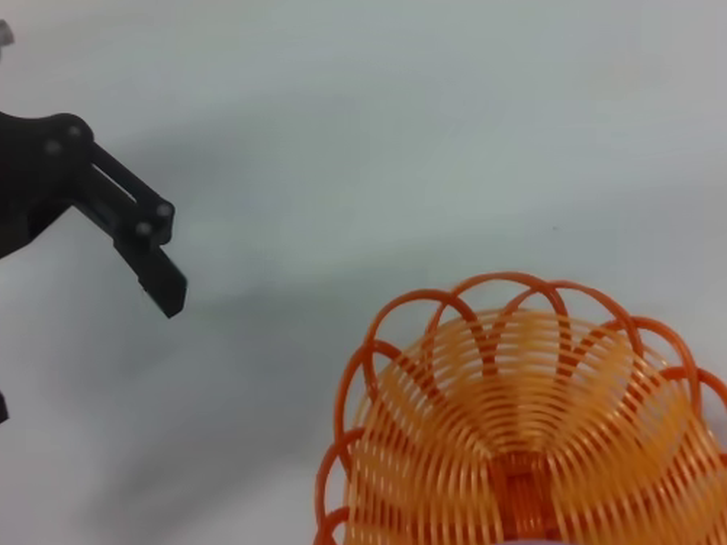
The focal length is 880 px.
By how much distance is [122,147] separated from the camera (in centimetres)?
47.9

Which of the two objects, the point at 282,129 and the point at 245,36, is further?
the point at 245,36

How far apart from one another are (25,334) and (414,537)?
212 millimetres

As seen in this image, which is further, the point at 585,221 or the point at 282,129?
the point at 282,129

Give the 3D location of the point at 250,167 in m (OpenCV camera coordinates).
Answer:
(-0.058, -0.054, 0.447)

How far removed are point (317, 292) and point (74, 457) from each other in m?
0.119

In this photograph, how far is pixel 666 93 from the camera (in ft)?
1.404

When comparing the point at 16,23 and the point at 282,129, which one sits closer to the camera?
the point at 282,129

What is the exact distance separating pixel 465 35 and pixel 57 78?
250 millimetres

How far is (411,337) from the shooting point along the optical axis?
355 mm

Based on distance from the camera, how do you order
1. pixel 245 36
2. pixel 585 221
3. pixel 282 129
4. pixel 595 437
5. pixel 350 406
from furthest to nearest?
pixel 245 36 → pixel 282 129 → pixel 585 221 → pixel 350 406 → pixel 595 437

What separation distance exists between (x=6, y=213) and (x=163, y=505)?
121 millimetres

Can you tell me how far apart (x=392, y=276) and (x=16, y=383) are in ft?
0.551

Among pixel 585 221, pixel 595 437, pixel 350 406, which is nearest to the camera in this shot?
pixel 595 437

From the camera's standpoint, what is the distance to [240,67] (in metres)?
0.511

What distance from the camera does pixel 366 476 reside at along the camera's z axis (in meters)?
0.279

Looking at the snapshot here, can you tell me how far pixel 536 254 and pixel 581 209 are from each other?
0.106 ft

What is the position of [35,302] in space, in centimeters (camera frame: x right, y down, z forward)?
(-15.3, 1.4, 40.9)

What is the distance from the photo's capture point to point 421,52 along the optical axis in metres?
0.488

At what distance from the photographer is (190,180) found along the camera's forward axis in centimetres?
45.0

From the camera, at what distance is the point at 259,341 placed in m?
0.369

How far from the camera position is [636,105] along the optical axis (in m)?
0.426

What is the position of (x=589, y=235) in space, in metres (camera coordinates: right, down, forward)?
(0.096, -0.016, 0.376)
